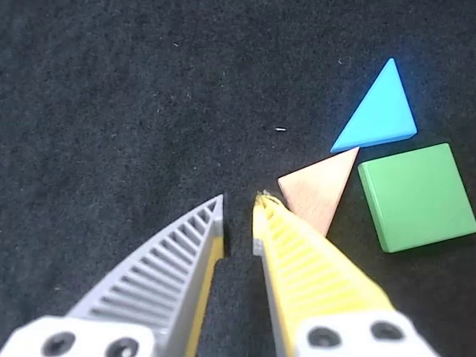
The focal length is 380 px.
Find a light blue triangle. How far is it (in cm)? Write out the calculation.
Location: (378, 114)
Edges: (359, 104), (410, 136)
Span in pixels = √((410 - 359)² + (136 - 104)²) = 60 px
Physical span ≈ 2.3 cm
Distance = focal length · physical span / span in pixels = 380 · 2.3 / 60 = 14.6 cm
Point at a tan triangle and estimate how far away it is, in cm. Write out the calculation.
Location: (318, 192)
Edges: (292, 173), (342, 192)
Span in pixels = √((342 - 292)² + (192 - 173)²) = 53 px
Physical span ≈ 2.0 cm
Distance = focal length · physical span / span in pixels = 380 · 2.0 / 53 = 14.3 cm
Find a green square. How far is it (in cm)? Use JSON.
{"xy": [417, 196], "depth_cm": 14.2}
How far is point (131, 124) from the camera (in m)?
0.16
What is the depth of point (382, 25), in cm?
16.7
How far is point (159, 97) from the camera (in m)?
0.16
